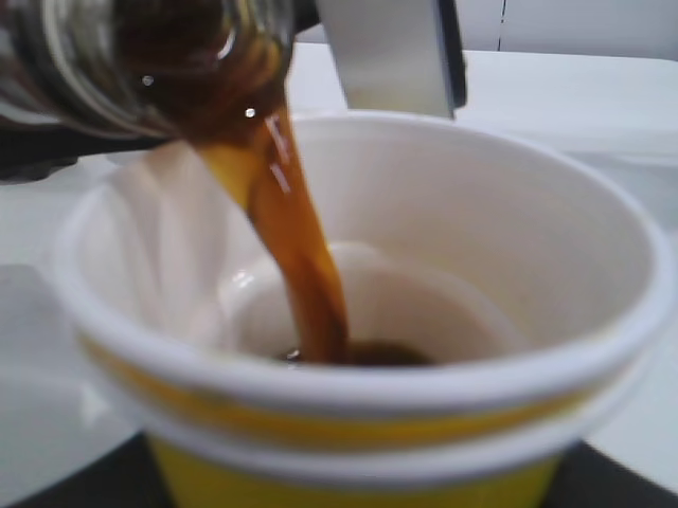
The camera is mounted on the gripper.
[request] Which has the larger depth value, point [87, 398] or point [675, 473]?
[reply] Point [87, 398]
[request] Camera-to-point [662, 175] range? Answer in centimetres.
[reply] 30.6 cm
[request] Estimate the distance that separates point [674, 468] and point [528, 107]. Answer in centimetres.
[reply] 30.3 cm
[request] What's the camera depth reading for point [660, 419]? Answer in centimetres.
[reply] 17.2 cm
